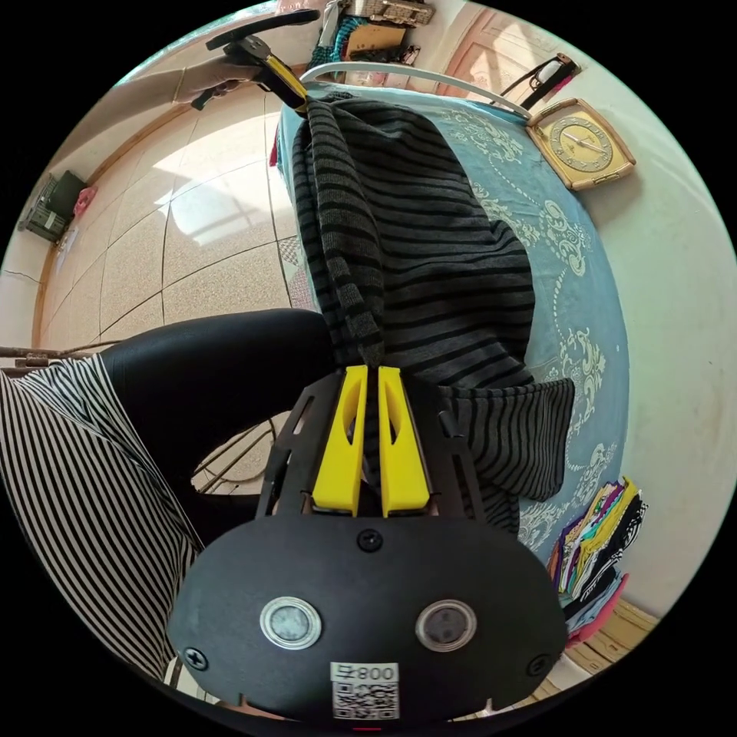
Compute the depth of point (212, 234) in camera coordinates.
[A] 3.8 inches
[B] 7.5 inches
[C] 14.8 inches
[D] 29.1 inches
[D]
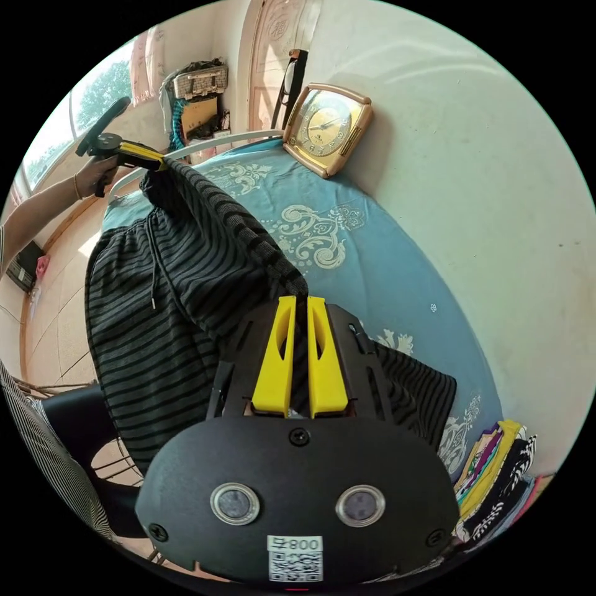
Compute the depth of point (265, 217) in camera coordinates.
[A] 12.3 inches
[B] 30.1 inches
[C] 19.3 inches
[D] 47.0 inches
[C]
